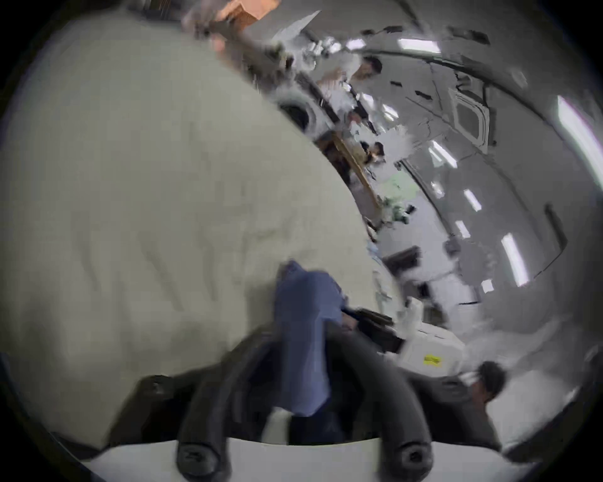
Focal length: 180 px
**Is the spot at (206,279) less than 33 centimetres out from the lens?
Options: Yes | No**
Yes

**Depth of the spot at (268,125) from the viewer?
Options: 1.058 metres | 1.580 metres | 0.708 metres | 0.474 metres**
0.474 metres

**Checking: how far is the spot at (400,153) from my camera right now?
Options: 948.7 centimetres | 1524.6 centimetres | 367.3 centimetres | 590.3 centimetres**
590.3 centimetres

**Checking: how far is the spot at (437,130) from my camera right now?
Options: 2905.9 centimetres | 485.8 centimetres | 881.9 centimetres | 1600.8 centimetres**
485.8 centimetres

